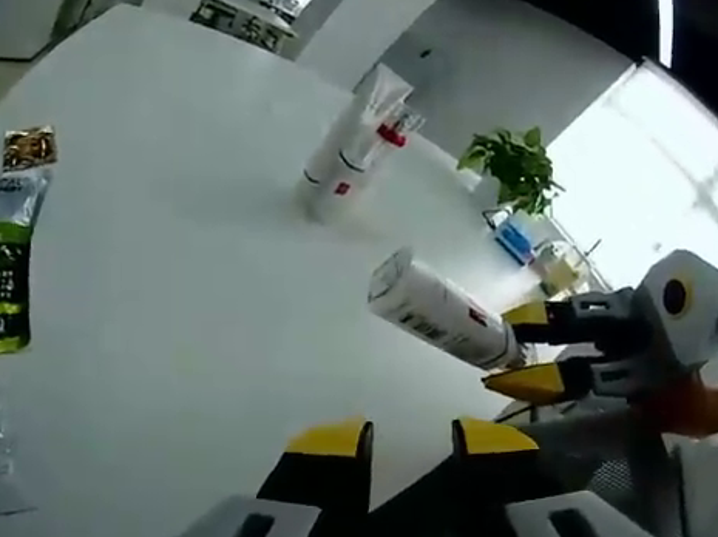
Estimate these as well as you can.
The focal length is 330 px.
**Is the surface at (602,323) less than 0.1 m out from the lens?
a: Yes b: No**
b

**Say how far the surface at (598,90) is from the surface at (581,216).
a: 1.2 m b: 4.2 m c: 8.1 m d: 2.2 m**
a

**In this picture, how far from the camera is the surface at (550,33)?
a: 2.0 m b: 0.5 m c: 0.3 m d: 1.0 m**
a

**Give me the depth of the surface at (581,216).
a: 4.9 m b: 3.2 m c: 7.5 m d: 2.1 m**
d

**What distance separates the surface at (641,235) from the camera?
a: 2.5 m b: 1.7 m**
b

